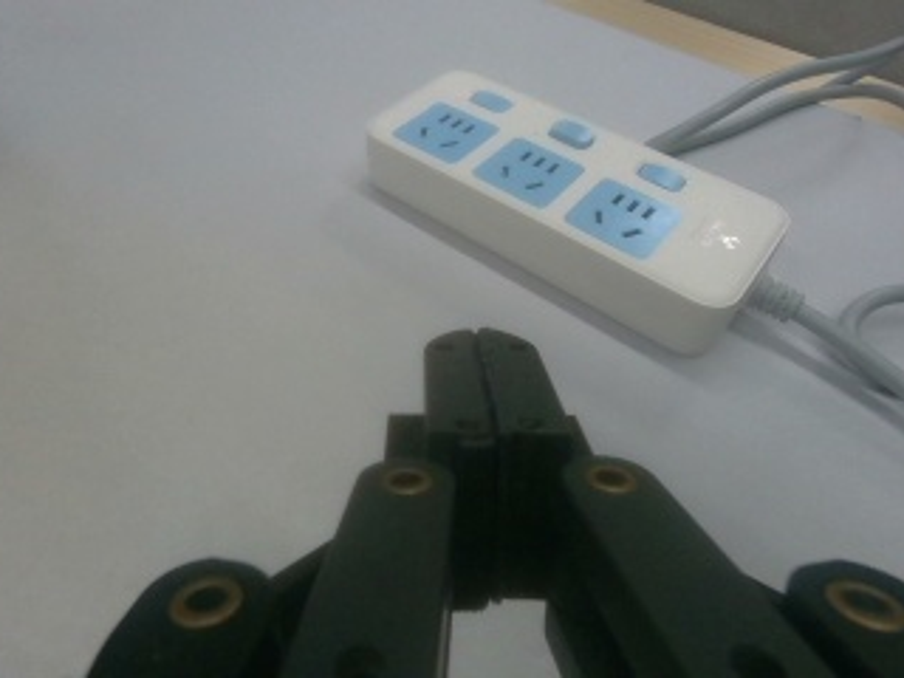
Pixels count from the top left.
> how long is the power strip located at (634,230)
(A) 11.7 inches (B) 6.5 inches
(B)
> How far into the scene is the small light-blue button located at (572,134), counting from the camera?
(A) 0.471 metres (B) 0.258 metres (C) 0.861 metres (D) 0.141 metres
(B)
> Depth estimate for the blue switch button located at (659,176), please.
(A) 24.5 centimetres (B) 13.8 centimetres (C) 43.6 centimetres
(A)
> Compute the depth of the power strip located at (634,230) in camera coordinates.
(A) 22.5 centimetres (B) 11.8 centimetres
(A)
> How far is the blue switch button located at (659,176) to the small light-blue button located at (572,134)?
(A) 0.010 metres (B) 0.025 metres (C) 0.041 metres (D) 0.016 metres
(C)
